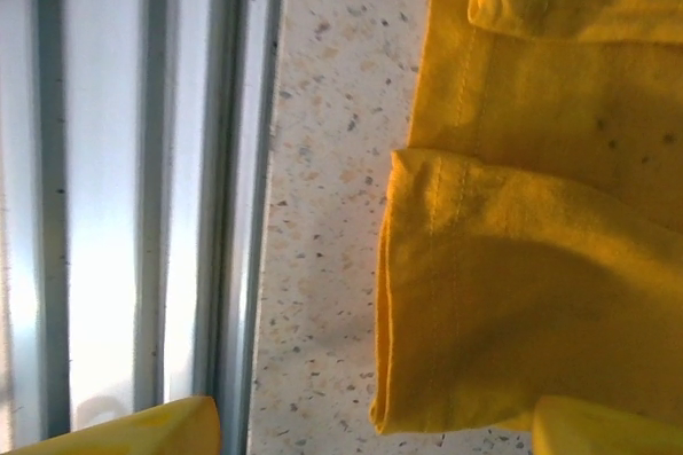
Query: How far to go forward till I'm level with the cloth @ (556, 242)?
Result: 5.1 cm ahead.
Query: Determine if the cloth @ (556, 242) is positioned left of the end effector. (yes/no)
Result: No.
